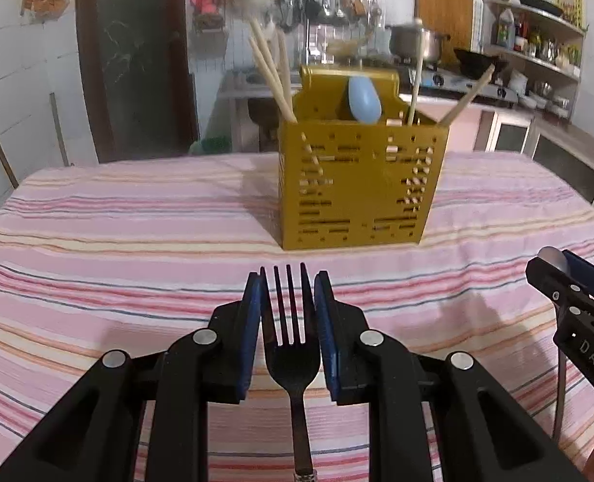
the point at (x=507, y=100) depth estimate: 1.09 meters
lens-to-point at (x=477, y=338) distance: 0.21 meters
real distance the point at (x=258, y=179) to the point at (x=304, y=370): 0.32 meters
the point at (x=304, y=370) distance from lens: 0.10 meters
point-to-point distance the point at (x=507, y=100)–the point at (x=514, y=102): 0.11 meters
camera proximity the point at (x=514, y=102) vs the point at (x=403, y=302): The point at (x=403, y=302)
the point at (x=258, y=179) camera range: 0.39 meters
